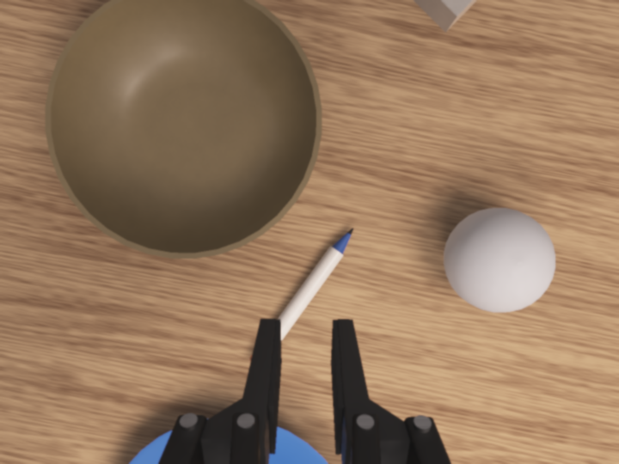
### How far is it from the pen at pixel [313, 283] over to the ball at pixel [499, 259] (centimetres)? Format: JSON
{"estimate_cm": 10.3}

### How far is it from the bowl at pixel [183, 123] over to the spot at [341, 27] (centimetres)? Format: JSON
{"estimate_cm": 11.0}

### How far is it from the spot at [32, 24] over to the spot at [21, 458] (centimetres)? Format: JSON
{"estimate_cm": 26.3}

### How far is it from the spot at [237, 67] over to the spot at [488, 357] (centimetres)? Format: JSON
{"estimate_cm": 22.9}

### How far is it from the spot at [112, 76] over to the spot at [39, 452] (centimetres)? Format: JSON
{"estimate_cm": 23.0}

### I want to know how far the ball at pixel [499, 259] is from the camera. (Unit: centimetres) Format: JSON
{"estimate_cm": 23.7}

